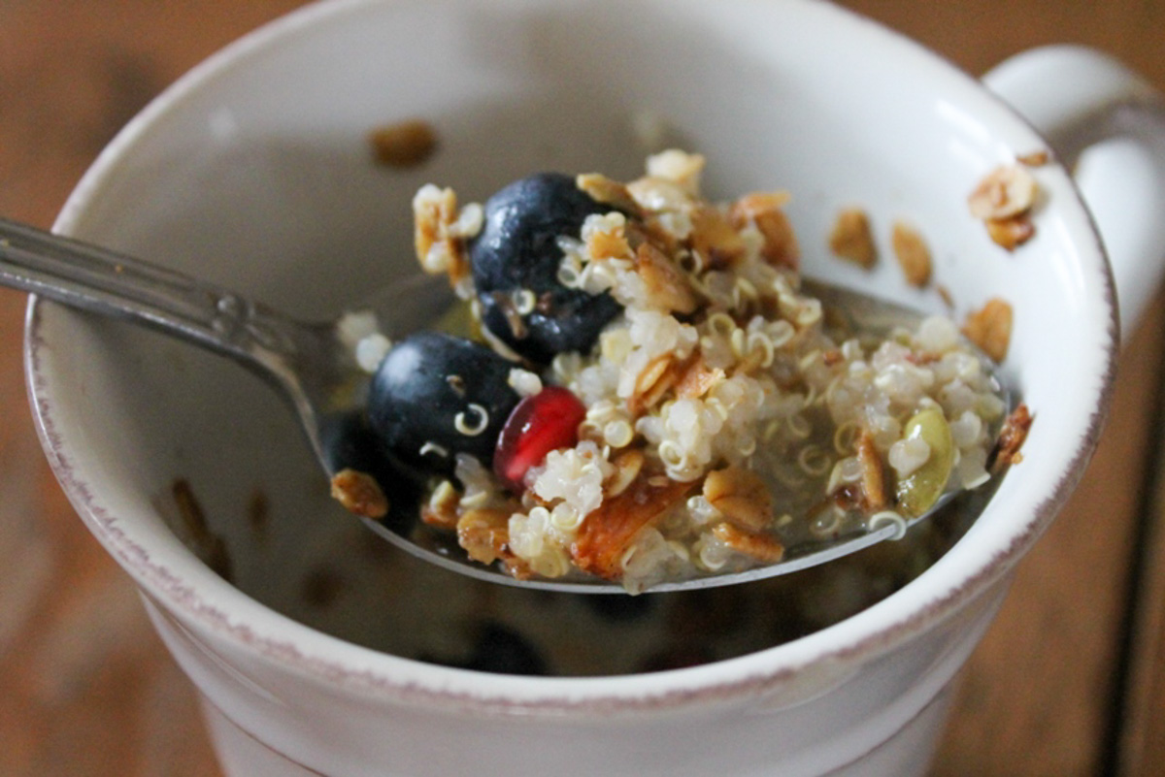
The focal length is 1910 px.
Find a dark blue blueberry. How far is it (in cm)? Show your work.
Location: (537, 267)
Opposite edges: (525, 178), (547, 362)
Size in pixels = √((547 - 525)² + (362 - 178)²) = 185 px
True size ≈ 1.7 cm
Depth = focal length · true size / size in pixels = 1910 · 1.7 / 185 = 17.6 cm
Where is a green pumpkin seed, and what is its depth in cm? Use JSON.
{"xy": [934, 466], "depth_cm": 16.7}
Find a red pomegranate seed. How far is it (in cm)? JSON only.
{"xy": [536, 433], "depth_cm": 17.0}
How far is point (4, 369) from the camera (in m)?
0.226
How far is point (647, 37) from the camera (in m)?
0.199
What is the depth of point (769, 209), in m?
0.187
